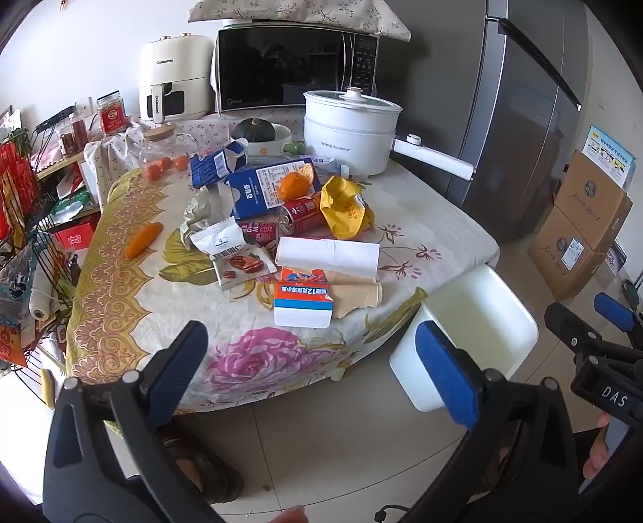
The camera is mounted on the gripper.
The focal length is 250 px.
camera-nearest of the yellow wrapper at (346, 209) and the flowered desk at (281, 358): flowered desk
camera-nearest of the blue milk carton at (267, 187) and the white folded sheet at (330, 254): white folded sheet
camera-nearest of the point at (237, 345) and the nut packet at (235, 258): point at (237, 345)
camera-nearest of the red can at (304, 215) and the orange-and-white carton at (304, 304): orange-and-white carton
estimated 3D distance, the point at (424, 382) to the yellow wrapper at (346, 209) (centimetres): 36.2
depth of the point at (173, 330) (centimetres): 24.9
